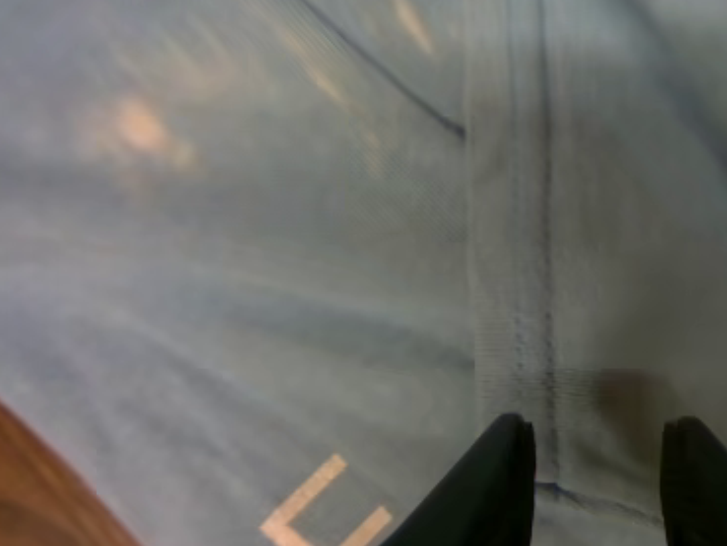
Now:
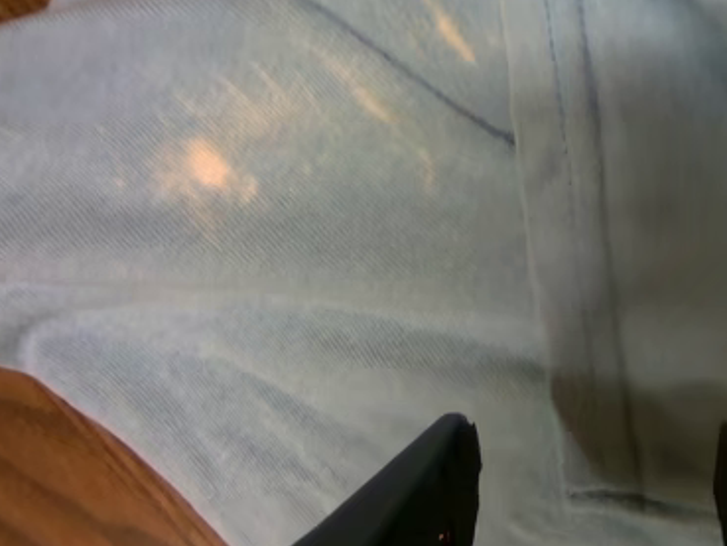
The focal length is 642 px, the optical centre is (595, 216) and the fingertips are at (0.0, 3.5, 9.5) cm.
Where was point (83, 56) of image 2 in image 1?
out of view
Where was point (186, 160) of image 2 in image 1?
[116, 118]
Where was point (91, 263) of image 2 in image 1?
out of view
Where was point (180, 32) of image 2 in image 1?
out of view
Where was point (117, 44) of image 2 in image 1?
out of view
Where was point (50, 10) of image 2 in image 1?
out of view
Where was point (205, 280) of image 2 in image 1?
[126, 246]
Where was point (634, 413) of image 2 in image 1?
[556, 404]
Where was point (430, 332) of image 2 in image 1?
[360, 315]
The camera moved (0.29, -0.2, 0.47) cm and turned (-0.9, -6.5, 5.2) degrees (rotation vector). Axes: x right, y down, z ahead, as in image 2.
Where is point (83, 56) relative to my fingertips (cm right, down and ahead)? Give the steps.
In image 1: out of view, so can't triangulate
Depth ≈ 13.2 cm
Right of the camera ≈ -10.7 cm
Down from the camera ≈ -3.3 cm
Offset = (right, down, depth) - fingertips = (-10.7, -3.3, 13.2) - (0.0, 3.5, 9.5) = (-10.7, -6.8, 3.7) cm
Would closing now pinch that exact spot? no
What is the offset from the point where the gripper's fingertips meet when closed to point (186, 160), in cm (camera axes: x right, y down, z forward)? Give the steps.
In image 1: (116, 118)
Lens distortion: small
Without the rotation = (116, 118) rotated by (0.9, 6.5, -5.2) degrees = (213, 153)
Parallax in x = 213 - 186 = 27 px
Pixels from centre = 213 - 595 = -382 px
Depth = (focal length · move right - pixels from centre · move ahead) / parallax = (642 · 0.29 - (-382) · 0.47) / 27 = (186.18 - (-179.54)) / 27 = 365.72 / 27 = 13.5 cm
Right of the camera = (x - centre x) · depth / focal length = (186 - 595) · 13.5 / 642 = -8.6 cm
Down from the camera = (y - centre y) · depth / focal length = (160 - 216) · 13.5 / 642 = -1.2 cm
Offset = (right, down, depth) - fingertips = (-8.6, -1.2, 13.5) - (0.0, 3.5, 9.5) = (-8.6, -4.7, 4.0) cm
Would closing now pinch that exact spot? no
